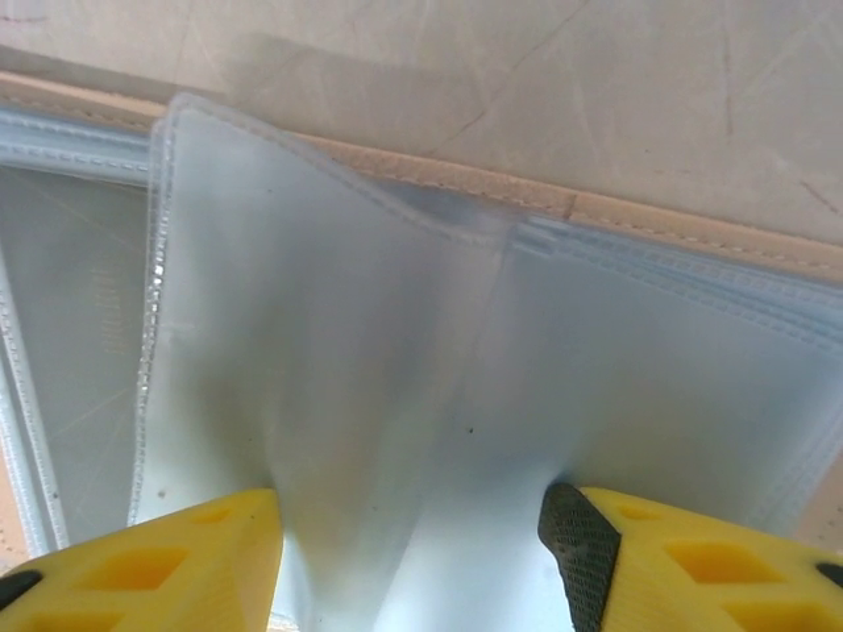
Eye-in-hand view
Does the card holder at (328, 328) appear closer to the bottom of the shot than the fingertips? No
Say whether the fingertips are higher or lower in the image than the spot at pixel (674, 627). Higher
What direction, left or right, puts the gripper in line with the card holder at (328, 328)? Left
